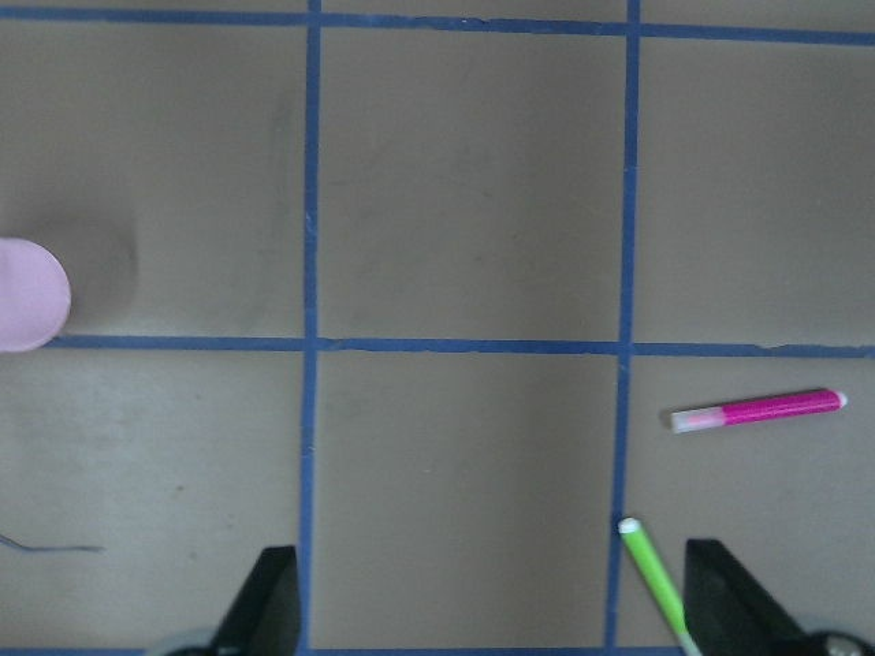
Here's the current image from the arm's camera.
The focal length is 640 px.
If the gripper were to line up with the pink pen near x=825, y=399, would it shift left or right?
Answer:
right
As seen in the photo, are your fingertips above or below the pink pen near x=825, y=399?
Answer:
below
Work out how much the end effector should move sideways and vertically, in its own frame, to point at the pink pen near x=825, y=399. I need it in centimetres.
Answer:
right: 28.3 centimetres, down: 3.4 centimetres
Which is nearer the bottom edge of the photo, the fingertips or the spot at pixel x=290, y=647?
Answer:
the spot at pixel x=290, y=647
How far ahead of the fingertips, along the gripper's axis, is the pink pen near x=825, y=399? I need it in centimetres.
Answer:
roughly 32.7 centimetres
